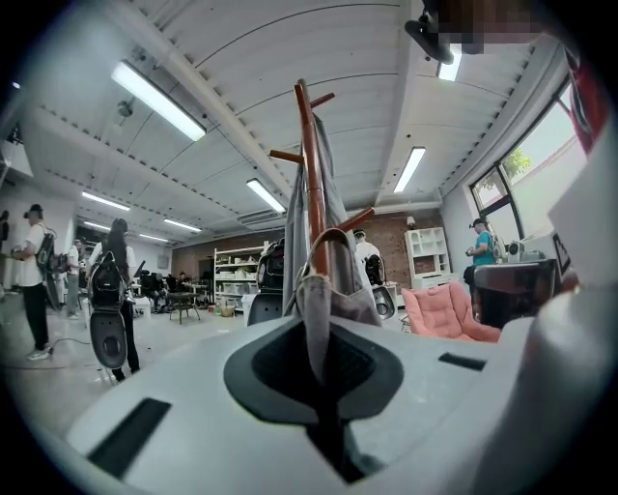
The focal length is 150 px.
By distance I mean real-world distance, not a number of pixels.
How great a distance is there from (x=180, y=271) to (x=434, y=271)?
8189 millimetres

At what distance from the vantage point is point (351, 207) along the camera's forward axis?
379.8cm

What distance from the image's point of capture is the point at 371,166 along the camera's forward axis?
233.9 cm

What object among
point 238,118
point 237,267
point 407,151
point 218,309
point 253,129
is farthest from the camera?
point 237,267

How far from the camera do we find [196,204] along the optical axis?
2.936m

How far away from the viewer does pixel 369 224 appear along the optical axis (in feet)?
11.723

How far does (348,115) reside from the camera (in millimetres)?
1378

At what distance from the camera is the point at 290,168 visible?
7.638 feet

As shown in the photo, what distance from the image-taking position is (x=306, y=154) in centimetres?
28.4

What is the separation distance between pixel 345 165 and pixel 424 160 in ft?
5.038

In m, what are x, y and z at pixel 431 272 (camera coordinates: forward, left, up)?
(2.969, -3.018, -0.654)

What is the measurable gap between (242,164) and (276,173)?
0.583 m

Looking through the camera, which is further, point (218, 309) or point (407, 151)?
point (218, 309)

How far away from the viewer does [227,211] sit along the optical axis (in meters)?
3.513

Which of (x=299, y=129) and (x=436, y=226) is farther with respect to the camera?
(x=436, y=226)

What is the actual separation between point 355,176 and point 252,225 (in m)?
3.082

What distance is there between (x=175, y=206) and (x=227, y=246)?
6.570 ft

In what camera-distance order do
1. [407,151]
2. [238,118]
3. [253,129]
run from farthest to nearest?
1. [407,151]
2. [253,129]
3. [238,118]

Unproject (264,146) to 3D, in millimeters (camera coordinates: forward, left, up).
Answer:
(1788, 640, 1411)

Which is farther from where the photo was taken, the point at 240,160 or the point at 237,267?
the point at 237,267

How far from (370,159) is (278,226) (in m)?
2.957

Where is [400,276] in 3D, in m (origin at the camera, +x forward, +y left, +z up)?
(3.220, -2.243, -0.746)

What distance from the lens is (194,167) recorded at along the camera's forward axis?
1.864 meters
